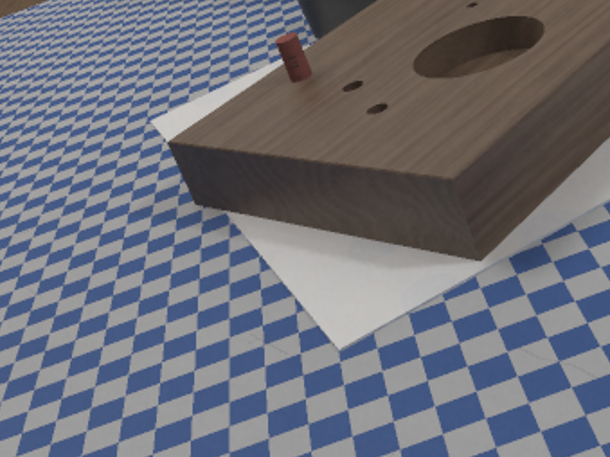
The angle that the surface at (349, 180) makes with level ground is 90°.
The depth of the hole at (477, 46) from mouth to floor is 14 millimetres.
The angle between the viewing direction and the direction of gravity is 64°.
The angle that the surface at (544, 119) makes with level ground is 90°.
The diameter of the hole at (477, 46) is 49 millimetres.
